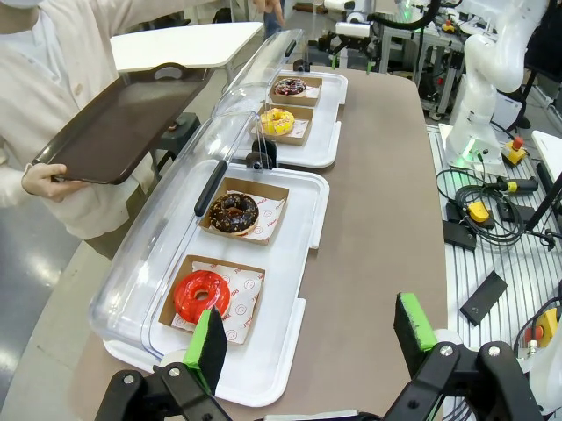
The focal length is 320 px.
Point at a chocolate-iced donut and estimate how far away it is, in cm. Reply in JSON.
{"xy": [233, 212], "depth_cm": 56.8}
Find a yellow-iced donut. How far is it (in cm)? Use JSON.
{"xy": [277, 122], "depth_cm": 74.9}
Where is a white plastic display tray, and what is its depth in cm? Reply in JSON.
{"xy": [256, 368], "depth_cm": 41.5}
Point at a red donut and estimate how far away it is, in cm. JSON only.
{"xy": [202, 282], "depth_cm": 47.4}
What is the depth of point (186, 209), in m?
0.396
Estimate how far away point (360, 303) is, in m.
0.490
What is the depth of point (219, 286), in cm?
47.2
